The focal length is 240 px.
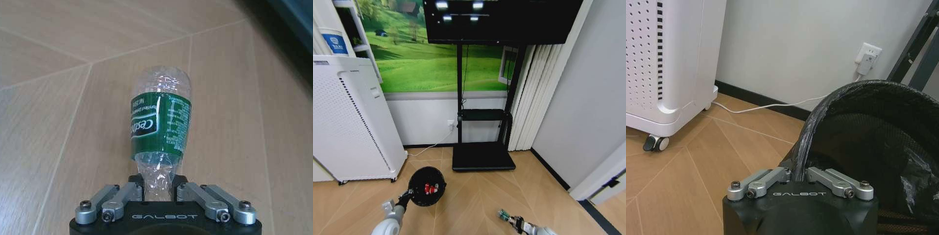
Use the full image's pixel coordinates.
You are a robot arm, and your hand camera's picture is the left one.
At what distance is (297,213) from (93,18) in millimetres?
389

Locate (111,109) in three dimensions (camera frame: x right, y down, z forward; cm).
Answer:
(-5.2, -0.9, 27.4)

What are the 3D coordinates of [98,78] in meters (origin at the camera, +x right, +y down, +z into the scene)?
(-0.070, -0.047, 0.287)

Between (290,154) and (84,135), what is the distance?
12.48 inches

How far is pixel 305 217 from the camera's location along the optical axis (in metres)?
0.331

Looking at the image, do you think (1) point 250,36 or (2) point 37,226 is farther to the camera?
(1) point 250,36

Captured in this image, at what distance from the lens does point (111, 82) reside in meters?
0.294

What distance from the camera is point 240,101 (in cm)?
38.4

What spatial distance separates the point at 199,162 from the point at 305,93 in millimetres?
320

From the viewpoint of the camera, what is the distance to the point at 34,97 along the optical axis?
0.793ft

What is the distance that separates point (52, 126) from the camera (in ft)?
0.774

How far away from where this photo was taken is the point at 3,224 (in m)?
0.183

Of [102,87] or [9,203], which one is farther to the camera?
[102,87]

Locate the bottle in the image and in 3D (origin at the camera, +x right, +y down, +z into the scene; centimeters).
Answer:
(160,121), at (0.3, 0.3, 18.6)

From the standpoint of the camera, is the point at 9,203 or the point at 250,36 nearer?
the point at 9,203

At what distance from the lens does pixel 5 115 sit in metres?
0.221

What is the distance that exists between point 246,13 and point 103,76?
39.2cm

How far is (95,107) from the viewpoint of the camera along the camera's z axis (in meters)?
0.267
